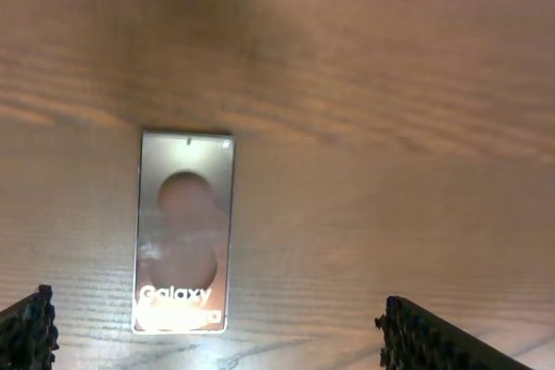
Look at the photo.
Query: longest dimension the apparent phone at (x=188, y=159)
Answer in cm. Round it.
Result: 17 cm
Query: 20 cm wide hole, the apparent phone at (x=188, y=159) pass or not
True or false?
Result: true
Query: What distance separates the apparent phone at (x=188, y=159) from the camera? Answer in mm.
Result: 284 mm
